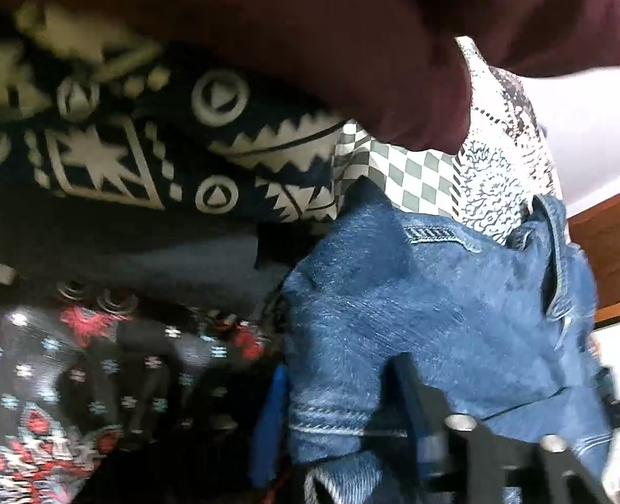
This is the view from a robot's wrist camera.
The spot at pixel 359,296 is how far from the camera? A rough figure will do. Roughly 11 centimeters from the viewpoint.
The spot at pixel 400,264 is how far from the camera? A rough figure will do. Roughly 12 centimeters from the viewpoint.
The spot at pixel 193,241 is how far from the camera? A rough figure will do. Roughly 9 centimeters from the viewpoint.
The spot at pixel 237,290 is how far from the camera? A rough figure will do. Roughly 10 centimeters from the viewpoint.
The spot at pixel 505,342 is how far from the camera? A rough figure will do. Roughly 15 centimeters from the viewpoint.
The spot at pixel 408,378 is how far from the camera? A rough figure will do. Roughly 9 centimeters from the viewpoint.
